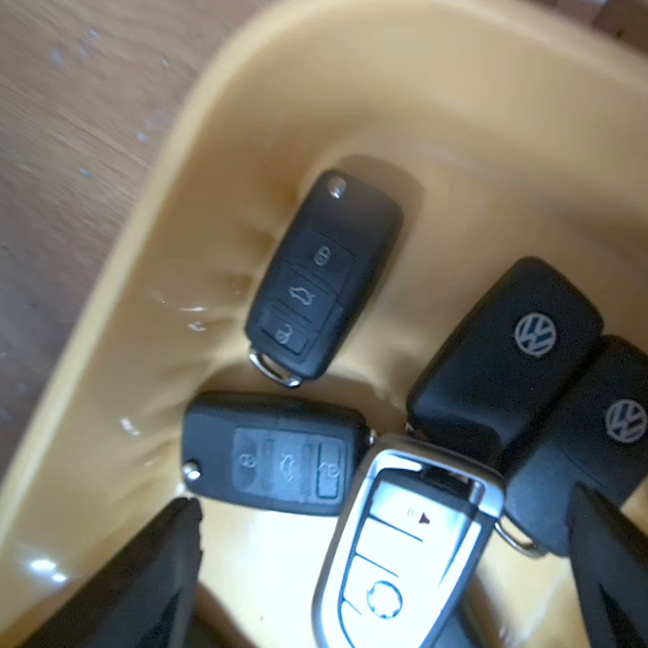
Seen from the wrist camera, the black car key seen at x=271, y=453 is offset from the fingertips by 3.4 centimeters left.
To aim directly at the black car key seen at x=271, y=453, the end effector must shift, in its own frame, down.
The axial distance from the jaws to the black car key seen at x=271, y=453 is 3.7 centimeters.
